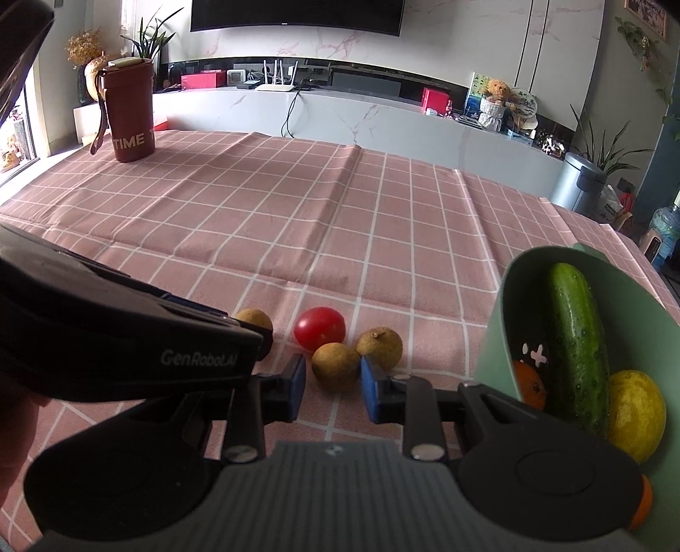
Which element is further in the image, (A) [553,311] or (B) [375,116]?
(B) [375,116]

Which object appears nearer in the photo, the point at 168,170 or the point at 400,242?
the point at 400,242

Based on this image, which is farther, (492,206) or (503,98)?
(503,98)

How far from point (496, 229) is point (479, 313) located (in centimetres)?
15.7

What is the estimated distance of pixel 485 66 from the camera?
4.200 ft

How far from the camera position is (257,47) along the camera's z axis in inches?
55.73

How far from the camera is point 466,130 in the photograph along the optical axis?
53.37 inches

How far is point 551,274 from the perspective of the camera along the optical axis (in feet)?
0.512

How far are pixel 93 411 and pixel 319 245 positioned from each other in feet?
0.688

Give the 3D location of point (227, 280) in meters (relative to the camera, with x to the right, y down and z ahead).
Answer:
(-0.077, -0.004, 0.220)

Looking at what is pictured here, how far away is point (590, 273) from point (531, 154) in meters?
1.617

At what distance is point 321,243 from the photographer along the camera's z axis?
10.46 inches

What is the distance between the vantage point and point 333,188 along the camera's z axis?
343mm

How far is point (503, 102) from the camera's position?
52.14 inches

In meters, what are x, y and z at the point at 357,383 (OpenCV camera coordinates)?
(0.012, 0.054, 0.172)

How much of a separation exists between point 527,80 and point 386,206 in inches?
68.64

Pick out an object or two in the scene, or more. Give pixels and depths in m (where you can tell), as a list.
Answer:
- yellow fruit (636, 412)
- orange (529, 387): 0.136 m
- green bowl (493, 340): 0.112 m

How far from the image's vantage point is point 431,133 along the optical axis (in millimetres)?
1405
